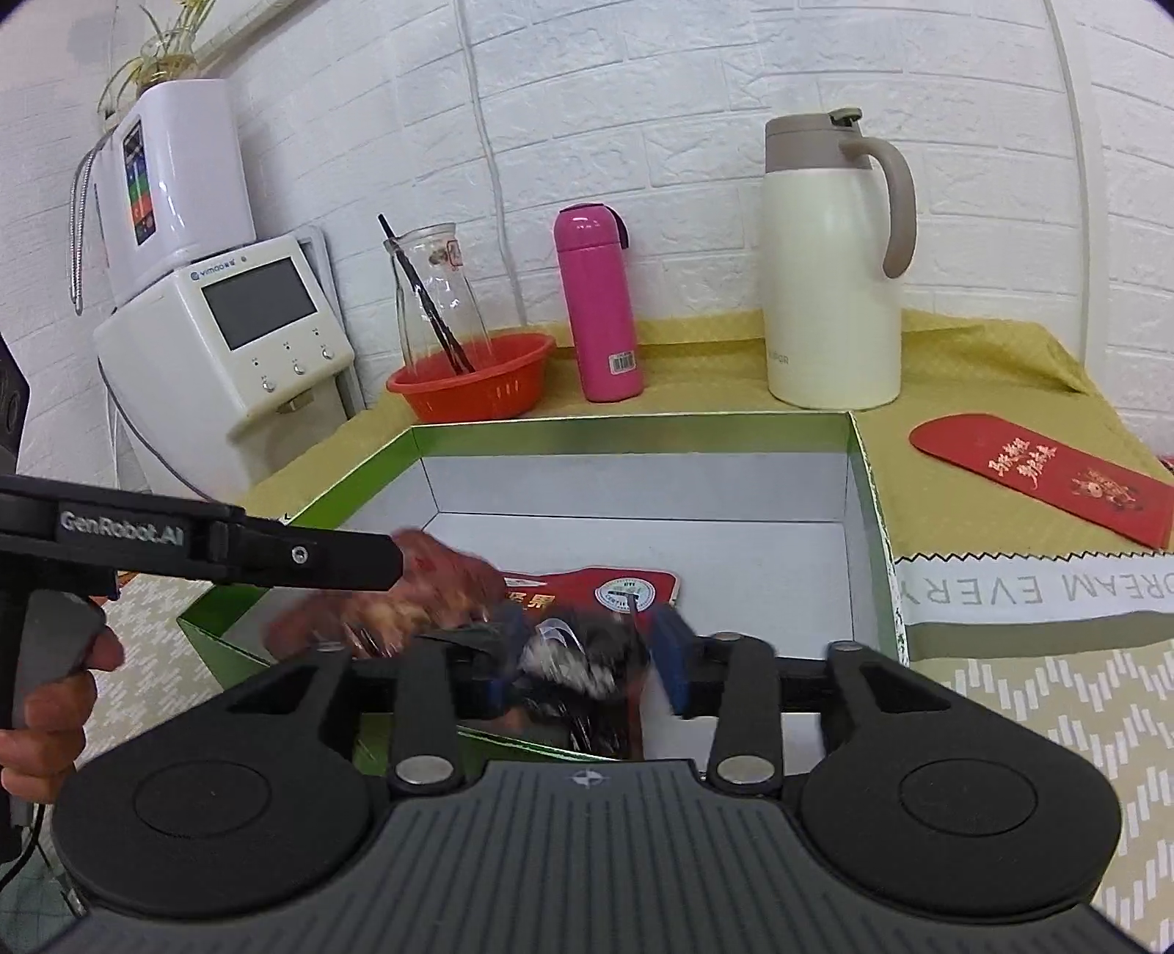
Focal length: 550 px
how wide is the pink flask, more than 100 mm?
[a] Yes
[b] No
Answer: [b]
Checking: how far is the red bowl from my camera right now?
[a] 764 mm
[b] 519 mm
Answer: [b]
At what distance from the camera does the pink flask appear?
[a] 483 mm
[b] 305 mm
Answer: [a]
